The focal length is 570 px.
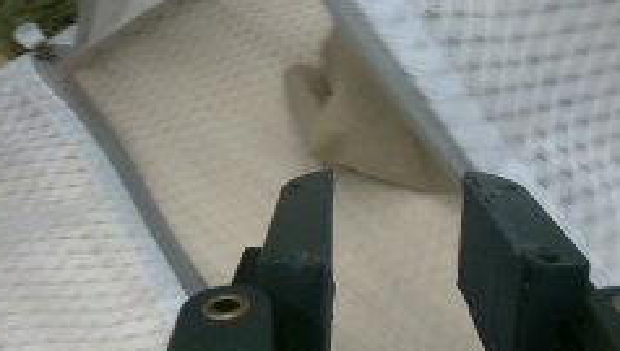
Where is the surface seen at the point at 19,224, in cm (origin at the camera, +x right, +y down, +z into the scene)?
(-10.8, 1.9, 22.0)

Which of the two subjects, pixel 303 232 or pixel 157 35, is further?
pixel 157 35

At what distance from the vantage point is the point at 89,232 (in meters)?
0.215

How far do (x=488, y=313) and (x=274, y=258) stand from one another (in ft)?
0.108

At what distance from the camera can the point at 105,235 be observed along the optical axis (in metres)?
0.214

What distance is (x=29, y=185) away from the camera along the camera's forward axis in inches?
8.98

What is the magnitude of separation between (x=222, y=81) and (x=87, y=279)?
9.6cm

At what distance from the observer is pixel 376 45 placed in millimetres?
125

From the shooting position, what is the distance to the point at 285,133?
0.741 ft

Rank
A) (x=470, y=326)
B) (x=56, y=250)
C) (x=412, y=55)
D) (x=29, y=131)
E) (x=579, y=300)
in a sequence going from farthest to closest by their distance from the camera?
(x=29, y=131) → (x=56, y=250) → (x=470, y=326) → (x=412, y=55) → (x=579, y=300)

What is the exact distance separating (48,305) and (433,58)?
0.156 metres

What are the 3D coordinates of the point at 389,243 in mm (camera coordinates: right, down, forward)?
(28, 24, 199)

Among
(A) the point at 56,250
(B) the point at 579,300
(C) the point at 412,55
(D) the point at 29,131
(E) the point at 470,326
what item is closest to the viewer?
(B) the point at 579,300

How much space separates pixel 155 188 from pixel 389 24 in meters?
0.132

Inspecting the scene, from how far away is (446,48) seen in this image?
0.132 metres

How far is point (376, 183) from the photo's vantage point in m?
0.213

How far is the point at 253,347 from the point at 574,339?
0.039 m

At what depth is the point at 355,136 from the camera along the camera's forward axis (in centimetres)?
21.5

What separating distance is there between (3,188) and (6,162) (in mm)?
12

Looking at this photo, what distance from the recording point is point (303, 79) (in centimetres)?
23.9

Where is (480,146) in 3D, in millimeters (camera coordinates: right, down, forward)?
(42, -7, 137)

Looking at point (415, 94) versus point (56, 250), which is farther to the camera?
point (56, 250)

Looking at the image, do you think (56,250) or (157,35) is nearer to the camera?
(56,250)
